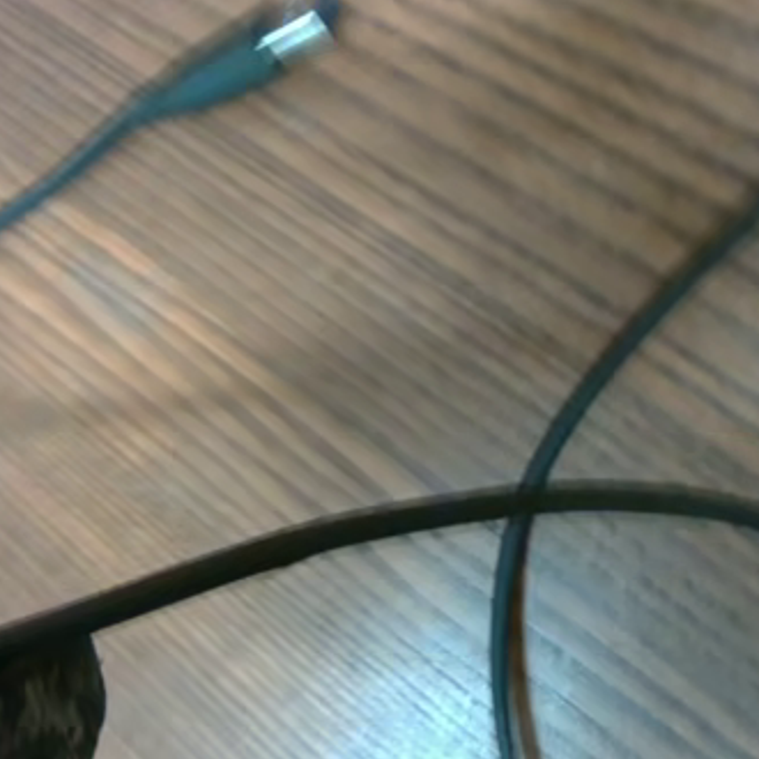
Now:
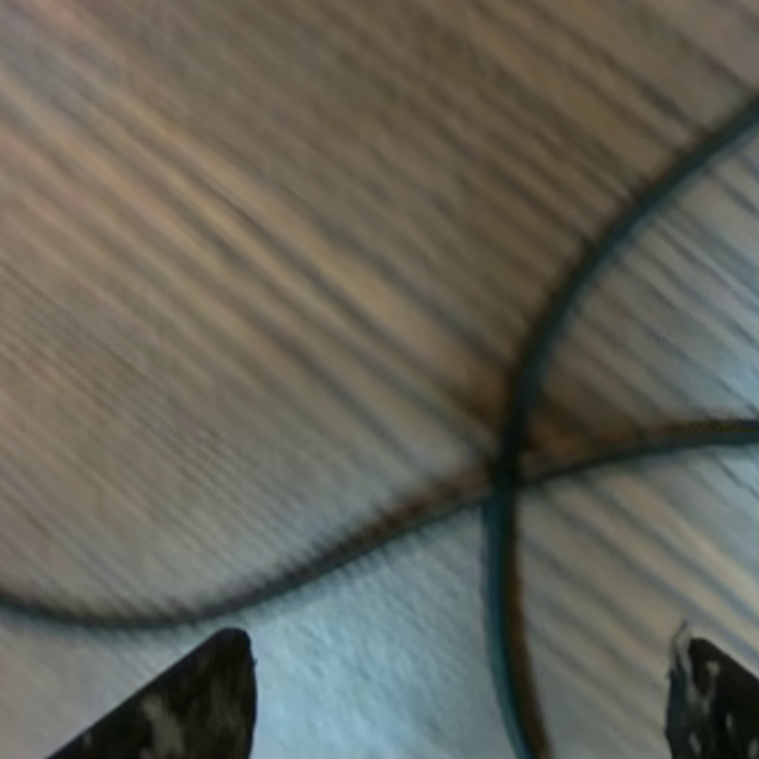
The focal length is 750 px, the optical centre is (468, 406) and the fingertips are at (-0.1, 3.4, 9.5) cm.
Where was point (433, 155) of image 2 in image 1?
[414, 350]
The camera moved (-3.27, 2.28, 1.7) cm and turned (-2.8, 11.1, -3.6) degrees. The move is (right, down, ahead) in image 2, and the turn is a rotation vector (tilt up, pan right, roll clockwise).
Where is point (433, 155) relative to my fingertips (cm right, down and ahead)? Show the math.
Same point in image 1: (414, 350)
Lens distortion: small
Corrected for the turn = (414, 350) rotated by (2.8, -11.1, 3.6) degrees = (268, 302)
Disparity in x = 268 - 433 = -165 px
Pixels from centre = 268 - 468 = -200 px
Depth = (focal length * move right - pixels from centre * move ahead) / disparity = (750 * (-3.27) - (-200) * 1.7) / (-165) = (-2452.5 - (-340)) / (-165) = -2112.5 / (-165) = 12.8 cm
Right of the camera = (x - centre x) * depth / focal length = (433 - 468) * 12.8 / 750 = -0.6 cm
Down from the camera = (y - centre y) * depth / focal length = (155 - 406) * 12.8 / 750 = -4.3 cm
Offset = (right, down, depth) - fingertips = (-0.6, -4.3, 12.8) - (-0.1, 3.4, 9.5) = (-0.5, -7.7, 3.3) cm
Between the fingers? no
